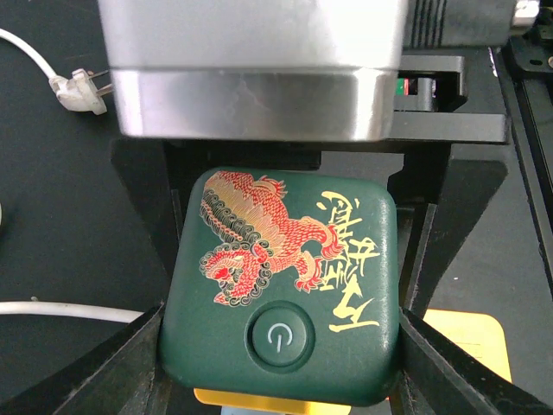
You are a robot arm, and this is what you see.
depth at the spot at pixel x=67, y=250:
23 cm
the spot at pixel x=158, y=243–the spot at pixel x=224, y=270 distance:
4 cm
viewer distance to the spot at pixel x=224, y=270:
8 cm
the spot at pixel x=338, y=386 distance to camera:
7 cm
